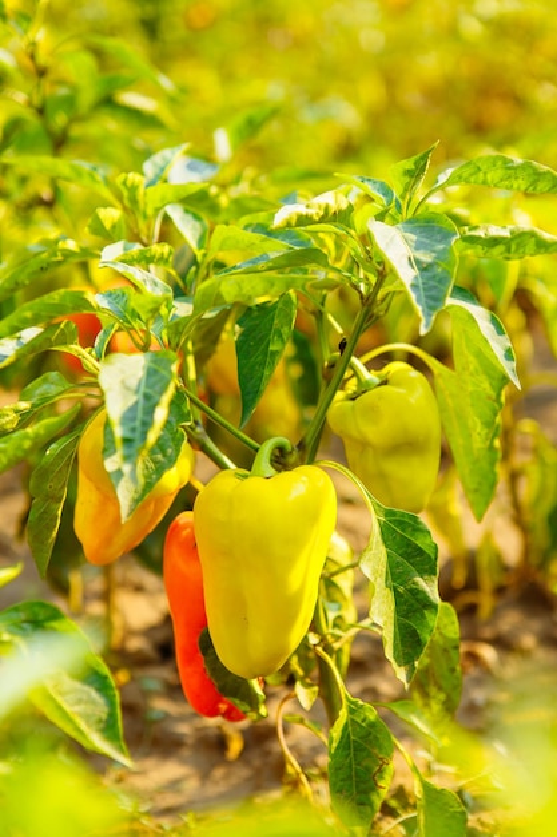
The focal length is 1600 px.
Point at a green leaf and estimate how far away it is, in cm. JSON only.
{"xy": [473, 397], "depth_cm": 87.4}
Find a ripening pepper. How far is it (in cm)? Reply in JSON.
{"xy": [263, 556], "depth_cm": 78.6}
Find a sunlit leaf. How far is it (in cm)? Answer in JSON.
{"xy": [402, 586], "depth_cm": 77.3}
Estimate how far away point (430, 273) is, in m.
0.707
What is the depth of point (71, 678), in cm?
77.7
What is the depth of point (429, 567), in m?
0.778
